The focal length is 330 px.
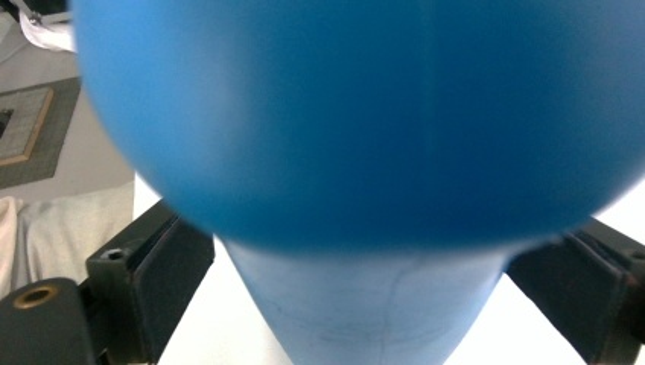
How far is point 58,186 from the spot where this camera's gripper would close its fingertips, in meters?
1.27

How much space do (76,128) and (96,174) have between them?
27.5 cm

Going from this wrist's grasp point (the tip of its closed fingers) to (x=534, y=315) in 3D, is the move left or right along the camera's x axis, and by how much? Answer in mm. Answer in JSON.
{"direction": "right", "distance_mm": 93}

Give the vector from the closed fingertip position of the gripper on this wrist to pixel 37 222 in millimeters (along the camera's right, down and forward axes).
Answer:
(-314, 37, 239)

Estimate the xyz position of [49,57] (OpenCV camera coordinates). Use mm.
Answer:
(-1263, -581, 1522)

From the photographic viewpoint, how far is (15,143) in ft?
3.79

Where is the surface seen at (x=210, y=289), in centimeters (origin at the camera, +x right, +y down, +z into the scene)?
(-6.1, 5.9, 18.0)

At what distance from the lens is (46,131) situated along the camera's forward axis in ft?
3.97

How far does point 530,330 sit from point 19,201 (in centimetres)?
50.6

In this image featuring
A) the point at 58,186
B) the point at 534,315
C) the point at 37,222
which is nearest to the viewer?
the point at 534,315

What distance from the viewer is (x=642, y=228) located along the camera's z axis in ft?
0.58

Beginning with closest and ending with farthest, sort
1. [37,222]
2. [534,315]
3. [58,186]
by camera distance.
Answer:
[534,315], [37,222], [58,186]

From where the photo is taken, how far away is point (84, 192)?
1.03m

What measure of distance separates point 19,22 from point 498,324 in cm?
243.9

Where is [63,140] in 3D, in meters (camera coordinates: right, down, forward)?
(-0.925, -0.148, 1.172)

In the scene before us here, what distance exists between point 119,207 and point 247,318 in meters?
0.28

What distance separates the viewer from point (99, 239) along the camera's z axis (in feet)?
1.14

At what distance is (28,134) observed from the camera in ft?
3.85

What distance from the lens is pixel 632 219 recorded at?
0.597 ft

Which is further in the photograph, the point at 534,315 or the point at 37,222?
the point at 37,222

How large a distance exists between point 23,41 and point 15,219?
1857 mm

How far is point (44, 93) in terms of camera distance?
131.7 cm

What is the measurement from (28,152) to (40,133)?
10.5 centimetres

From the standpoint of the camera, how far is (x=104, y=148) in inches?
44.84
